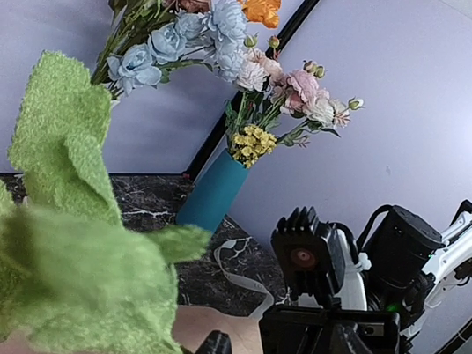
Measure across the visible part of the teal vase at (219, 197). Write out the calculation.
Physical size ≈ 8.7 cm
Edge pixels: (197, 184), (231, 205)
Size in the image = √((231 − 197)² + (205 − 184)²) = 40 px
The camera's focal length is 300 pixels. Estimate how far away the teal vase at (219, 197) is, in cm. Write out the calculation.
Depth = focal length × physical size / size in the image = 300 × 8.7 / 40 = 65.2 cm
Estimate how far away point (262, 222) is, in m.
0.96
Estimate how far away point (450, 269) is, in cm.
34.5
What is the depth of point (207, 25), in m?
0.36
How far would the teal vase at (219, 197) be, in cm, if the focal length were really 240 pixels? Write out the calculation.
Depth = focal length × physical size / size in the image = 240 × 8.7 / 40 = 52.2 cm
